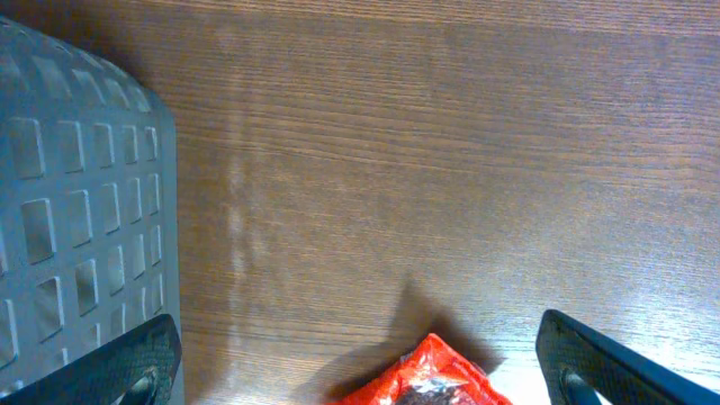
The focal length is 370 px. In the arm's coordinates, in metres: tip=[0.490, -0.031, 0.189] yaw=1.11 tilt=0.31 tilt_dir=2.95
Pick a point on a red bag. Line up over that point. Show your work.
Red bag: pixel (433, 377)
Spot straight below the gripper: (380, 207)
Offset right in the picture ~ 0.043 m
Offset up in the picture ~ -0.125 m
Picture right, in the arm's axes = (cos(yaw), sin(yaw)) = (cos(1.11), sin(1.11)) = (0.445, 0.896)
Picture up, in the arm's axes = (-sin(yaw), cos(yaw)) = (-0.896, 0.445)
Move = offset right * picture right + offset up * picture up = 0.043 * (0.445, 0.896) + (-0.125) * (-0.896, 0.445) = (0.131, -0.017) m
New position = tip + move = (0.490, -0.031) + (0.131, -0.017) = (0.621, -0.048) m
Distance to move = sqrt(0.131**2 + (-0.017)**2) = 0.132 m
Lined up to begin with (within 0.02 m)? 0.132 >= 0.02, so no
